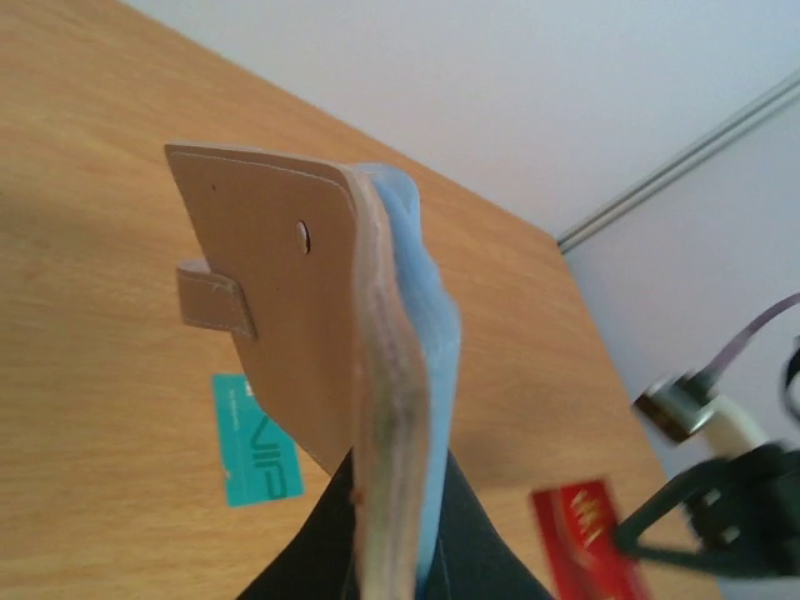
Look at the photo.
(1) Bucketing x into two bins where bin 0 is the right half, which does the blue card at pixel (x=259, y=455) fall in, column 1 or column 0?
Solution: column 1
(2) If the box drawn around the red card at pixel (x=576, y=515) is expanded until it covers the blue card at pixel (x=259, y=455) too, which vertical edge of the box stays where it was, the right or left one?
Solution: right
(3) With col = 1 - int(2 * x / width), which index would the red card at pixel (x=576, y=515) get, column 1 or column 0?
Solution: column 0
